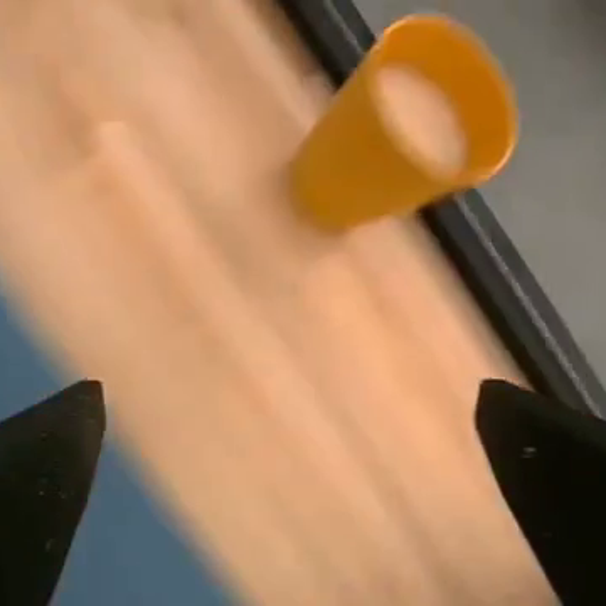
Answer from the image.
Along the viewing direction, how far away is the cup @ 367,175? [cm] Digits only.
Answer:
25.3
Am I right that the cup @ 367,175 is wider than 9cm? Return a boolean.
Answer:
false
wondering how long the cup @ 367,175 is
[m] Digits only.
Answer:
0.109
